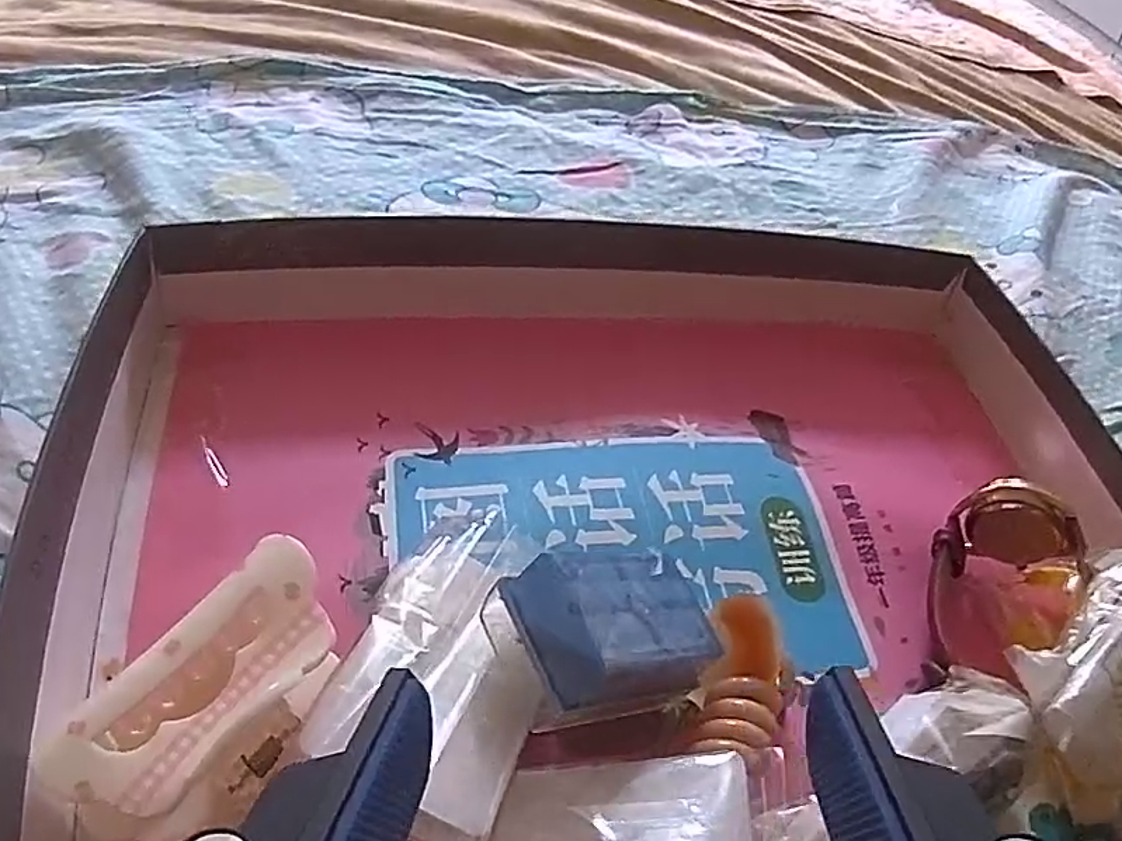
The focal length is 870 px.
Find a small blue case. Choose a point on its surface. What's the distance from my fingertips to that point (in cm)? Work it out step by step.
Where the fingertips would meet: pixel (611, 708), depth ~ 13.1 cm
Small blue case: pixel (618, 636), depth ~ 16.9 cm
Forward = object depth - fingertip depth = 16.9 - 13.1 = 3.8 cm
Right of the fingertips ~ 0.1 cm
Down from the fingertips ~ -0.4 cm
Straight-line distance = sqrt(forward**2 + right**2 + down**2) = sqrt(3.8**2 + 0.1**2 + (-0.4)**2) = 3.8 cm
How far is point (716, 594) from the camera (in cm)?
22.3
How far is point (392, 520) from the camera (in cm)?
22.1
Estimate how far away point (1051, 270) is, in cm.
39.2
